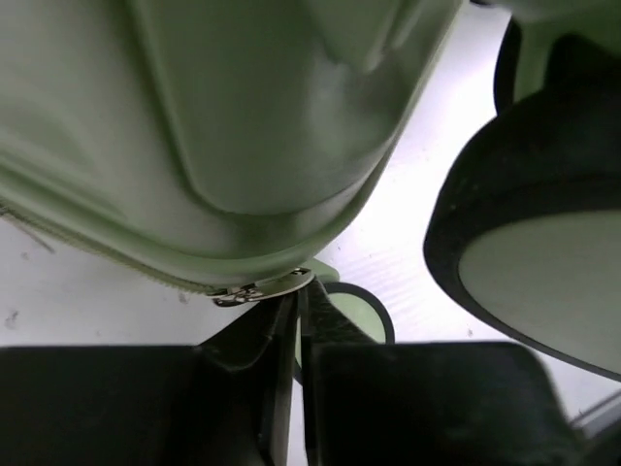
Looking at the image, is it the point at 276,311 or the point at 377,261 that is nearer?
the point at 276,311

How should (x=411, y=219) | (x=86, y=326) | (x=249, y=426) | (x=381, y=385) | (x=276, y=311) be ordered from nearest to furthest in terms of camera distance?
(x=381, y=385), (x=249, y=426), (x=276, y=311), (x=86, y=326), (x=411, y=219)

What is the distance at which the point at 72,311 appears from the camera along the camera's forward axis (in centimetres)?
21.2

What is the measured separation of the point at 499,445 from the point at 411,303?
224 millimetres

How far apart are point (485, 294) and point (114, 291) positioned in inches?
8.51

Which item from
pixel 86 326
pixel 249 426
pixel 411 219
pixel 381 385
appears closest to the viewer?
pixel 381 385

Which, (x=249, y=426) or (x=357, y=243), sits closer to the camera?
(x=249, y=426)

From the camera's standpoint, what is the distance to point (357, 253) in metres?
0.25

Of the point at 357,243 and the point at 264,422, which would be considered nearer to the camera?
the point at 264,422

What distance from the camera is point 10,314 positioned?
0.21 meters

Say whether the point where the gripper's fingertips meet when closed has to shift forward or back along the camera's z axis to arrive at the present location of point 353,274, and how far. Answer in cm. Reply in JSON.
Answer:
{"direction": "forward", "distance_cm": 9.6}

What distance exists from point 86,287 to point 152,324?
0.04 m

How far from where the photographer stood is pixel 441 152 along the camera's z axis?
0.929ft

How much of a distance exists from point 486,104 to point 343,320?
279 mm

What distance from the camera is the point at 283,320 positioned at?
10.0 centimetres

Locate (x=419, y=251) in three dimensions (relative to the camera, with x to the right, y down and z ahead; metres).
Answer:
(0.072, 0.009, 0.257)

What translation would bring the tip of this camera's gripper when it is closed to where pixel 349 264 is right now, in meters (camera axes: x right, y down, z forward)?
(0.030, 0.001, 0.097)

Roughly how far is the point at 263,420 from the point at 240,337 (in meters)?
0.02

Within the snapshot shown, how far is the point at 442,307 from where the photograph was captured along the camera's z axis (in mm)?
249

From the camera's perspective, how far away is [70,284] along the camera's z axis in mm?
216

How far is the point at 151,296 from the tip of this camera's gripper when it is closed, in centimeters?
11.6

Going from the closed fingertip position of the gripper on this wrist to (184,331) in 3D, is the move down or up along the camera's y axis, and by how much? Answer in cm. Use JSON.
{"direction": "down", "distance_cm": 3.8}

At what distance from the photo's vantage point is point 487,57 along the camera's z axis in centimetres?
32.0

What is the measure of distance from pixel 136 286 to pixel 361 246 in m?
0.14

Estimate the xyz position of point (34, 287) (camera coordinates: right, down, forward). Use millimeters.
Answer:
(-158, 28, 213)

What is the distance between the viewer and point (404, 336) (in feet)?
0.78

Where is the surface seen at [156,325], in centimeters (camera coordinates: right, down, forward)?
(-9.0, 5.0, 21.7)
